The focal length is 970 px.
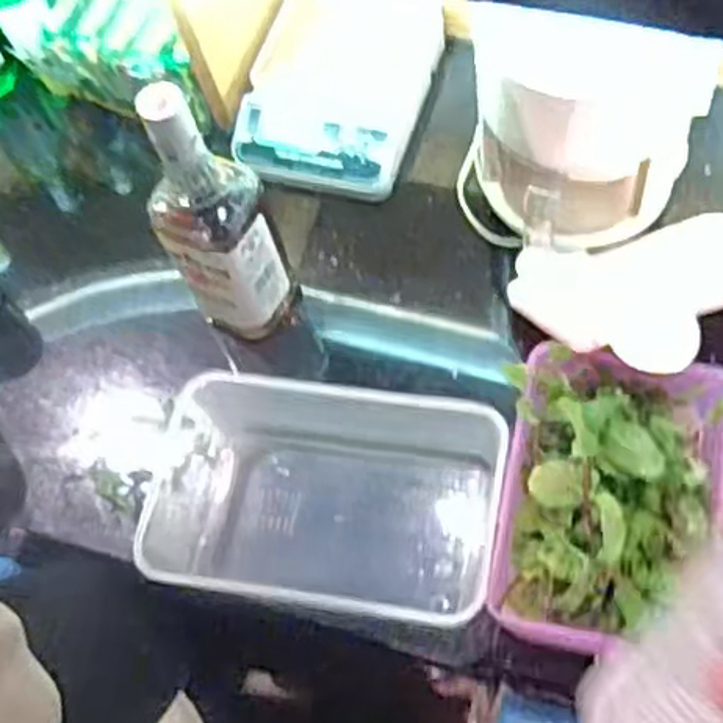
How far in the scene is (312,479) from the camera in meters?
0.80

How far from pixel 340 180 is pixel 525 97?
0.776 ft

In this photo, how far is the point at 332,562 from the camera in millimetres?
762

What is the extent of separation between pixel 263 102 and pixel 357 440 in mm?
343

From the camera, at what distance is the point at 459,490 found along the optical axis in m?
0.78

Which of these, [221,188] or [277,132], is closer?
[221,188]

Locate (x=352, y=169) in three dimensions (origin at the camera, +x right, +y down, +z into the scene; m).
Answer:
(-0.007, -0.179, 0.905)

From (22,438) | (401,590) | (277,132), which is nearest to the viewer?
(401,590)

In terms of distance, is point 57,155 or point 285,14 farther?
point 57,155

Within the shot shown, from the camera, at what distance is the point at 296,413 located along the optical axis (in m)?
0.81

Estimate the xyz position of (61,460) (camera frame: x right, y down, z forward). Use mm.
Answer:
(-245, 81, 823)

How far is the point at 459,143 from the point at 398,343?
21.9 centimetres

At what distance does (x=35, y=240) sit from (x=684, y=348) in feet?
2.82

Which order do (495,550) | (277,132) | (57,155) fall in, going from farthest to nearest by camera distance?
(57,155), (277,132), (495,550)

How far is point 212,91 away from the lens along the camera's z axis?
0.92m

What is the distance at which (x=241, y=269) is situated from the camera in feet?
2.52

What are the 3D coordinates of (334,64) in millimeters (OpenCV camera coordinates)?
(-25, -279, 912)

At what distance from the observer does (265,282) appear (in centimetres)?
80.6

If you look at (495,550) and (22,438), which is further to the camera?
(22,438)

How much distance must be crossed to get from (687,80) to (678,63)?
0.02 meters

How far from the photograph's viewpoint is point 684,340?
675 millimetres

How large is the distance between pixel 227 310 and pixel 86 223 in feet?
1.61

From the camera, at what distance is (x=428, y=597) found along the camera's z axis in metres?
0.74
